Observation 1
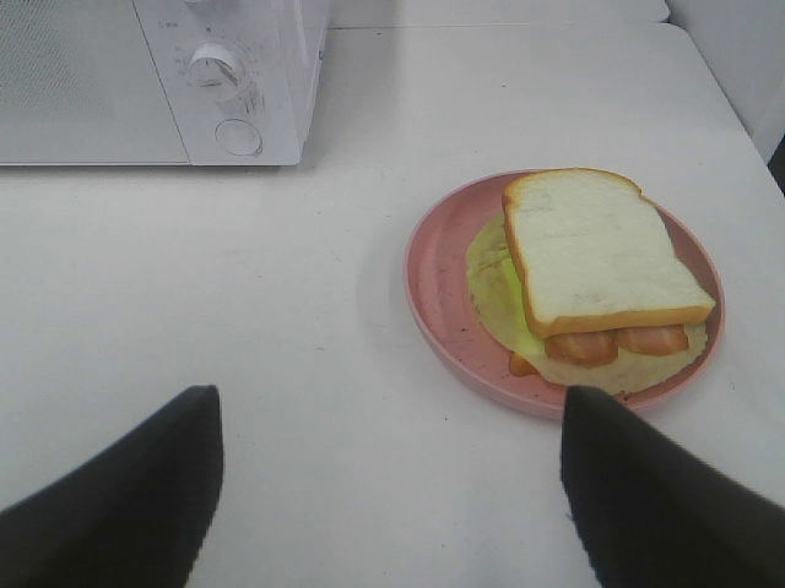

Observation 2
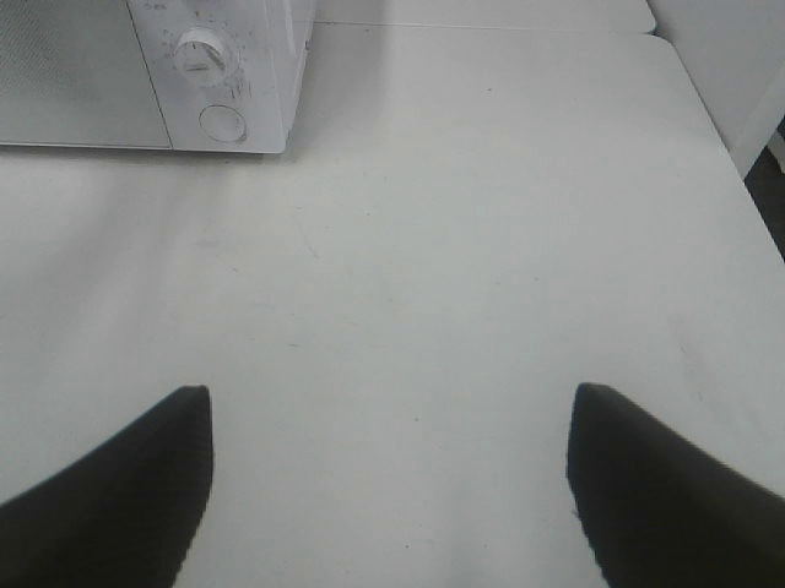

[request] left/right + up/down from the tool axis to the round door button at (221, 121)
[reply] The move is 12.8 cm left and 0.9 cm up.
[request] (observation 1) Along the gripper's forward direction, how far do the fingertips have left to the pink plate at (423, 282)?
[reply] Around 30.7 cm to go.
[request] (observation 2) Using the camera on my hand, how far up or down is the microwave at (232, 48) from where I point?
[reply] Just 6.4 cm up.
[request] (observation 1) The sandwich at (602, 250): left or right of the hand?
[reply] Right, I think.
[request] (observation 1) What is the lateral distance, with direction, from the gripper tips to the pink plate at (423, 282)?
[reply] 2.9 cm right or so.
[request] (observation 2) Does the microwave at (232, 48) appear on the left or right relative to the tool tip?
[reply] Left, judging by the image.
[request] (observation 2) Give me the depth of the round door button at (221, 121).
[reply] About 49.0 cm.
